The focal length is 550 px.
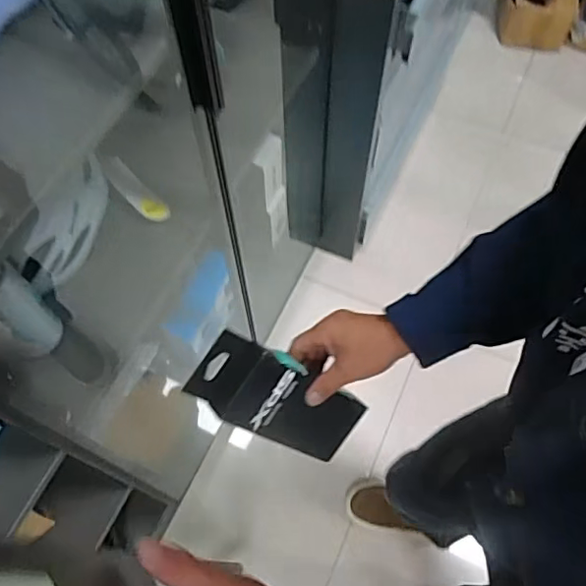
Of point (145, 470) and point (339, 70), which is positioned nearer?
point (339, 70)

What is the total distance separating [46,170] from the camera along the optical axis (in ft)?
2.545

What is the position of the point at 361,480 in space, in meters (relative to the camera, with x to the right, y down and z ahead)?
(0.163, 0.448, 1.321)

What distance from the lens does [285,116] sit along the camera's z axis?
117.8cm

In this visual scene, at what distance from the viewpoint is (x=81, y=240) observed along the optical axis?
0.752m

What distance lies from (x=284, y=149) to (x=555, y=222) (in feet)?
2.724

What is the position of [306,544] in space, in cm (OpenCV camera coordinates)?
(3.0, 57.6, 126.8)

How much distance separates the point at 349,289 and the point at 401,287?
150 mm

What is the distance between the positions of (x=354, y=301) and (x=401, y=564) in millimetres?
659

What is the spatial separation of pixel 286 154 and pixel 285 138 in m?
0.060

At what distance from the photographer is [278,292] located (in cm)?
154.9

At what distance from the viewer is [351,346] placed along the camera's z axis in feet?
1.982

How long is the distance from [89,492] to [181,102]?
2.166ft

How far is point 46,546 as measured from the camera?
875mm

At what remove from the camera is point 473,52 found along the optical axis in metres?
1.868

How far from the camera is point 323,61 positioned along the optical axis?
3.377 feet

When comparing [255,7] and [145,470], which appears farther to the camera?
[145,470]

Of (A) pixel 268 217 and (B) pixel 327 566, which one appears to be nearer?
(B) pixel 327 566

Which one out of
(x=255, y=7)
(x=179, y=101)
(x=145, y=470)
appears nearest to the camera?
(x=179, y=101)

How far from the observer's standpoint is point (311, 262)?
158.5 cm

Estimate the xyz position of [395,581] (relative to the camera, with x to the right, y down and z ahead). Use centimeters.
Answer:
(23.1, 65.0, 124.4)

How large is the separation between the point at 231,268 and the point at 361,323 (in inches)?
25.78

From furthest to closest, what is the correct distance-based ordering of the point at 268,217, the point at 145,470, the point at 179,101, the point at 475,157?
the point at 475,157, the point at 268,217, the point at 145,470, the point at 179,101
